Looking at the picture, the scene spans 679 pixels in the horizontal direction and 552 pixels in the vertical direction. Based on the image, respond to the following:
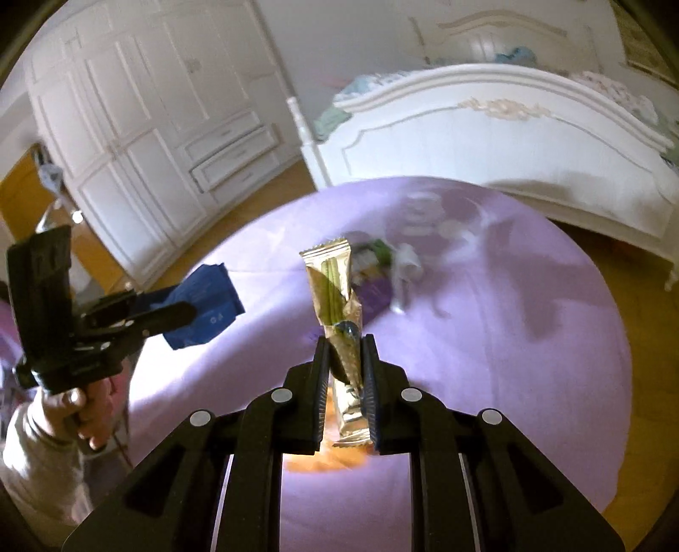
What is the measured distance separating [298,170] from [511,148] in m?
1.881

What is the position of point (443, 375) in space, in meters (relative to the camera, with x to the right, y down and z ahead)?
(0.077, 0.069, 0.178)

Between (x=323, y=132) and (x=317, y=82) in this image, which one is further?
(x=317, y=82)

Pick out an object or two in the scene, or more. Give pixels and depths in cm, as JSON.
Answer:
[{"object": "gold snack wrapper", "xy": [335, 297], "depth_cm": 13.0}, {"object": "blue wrapper", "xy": [204, 305], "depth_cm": 16.6}]

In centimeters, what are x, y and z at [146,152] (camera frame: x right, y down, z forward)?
(-142.3, -95.6, 134.7)

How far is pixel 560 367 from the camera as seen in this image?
14.0 centimetres

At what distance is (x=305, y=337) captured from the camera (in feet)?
0.804

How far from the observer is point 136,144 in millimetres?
1258

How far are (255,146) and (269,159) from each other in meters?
0.202

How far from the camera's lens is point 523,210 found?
0.834 feet

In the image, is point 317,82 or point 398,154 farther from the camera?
point 317,82

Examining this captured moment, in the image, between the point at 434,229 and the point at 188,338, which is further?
the point at 434,229

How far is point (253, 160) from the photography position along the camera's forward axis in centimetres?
208.2

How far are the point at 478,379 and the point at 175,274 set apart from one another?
1.962 metres

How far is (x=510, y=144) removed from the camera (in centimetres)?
67.5

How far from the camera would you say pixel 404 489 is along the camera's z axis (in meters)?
0.131

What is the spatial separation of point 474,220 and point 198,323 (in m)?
0.296

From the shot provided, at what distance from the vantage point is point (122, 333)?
0.118 m
